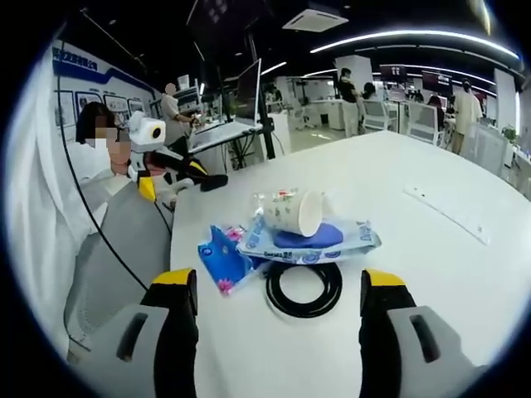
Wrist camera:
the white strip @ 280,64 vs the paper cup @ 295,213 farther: The white strip.
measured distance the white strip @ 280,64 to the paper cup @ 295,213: 19 ft.
